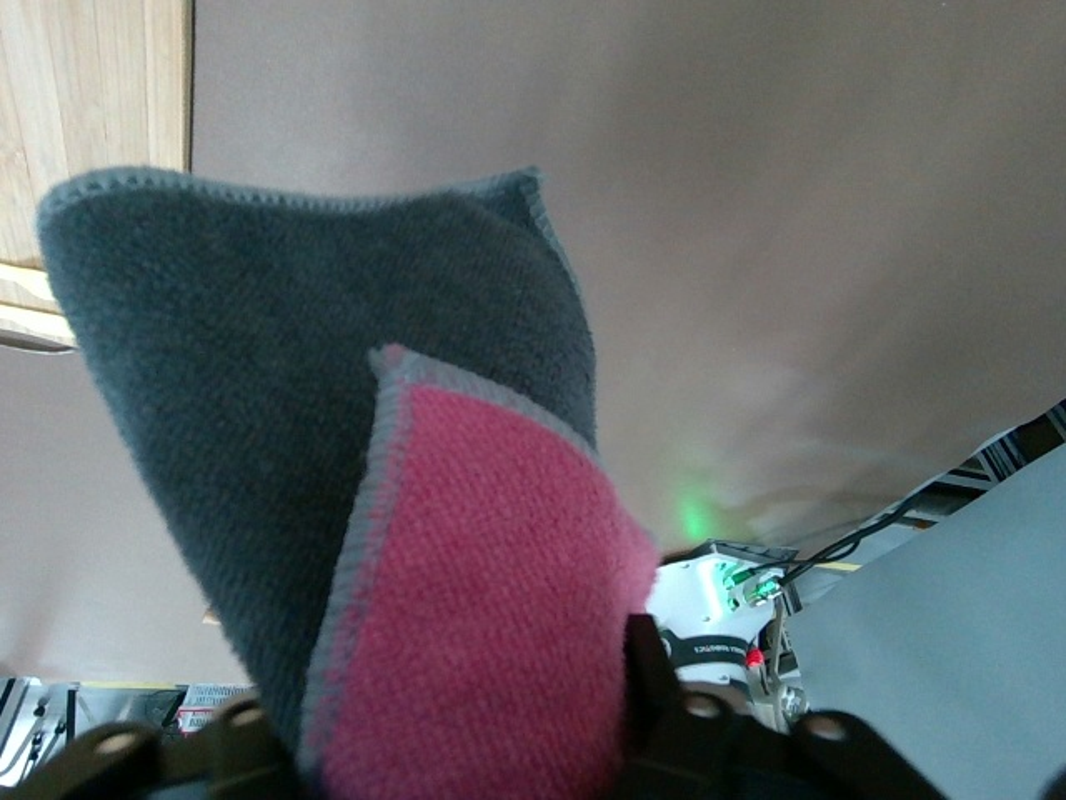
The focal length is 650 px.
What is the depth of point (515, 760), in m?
0.099
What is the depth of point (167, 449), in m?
0.108
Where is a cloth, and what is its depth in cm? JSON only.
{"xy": [227, 309], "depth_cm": 11.9}
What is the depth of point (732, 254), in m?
0.499
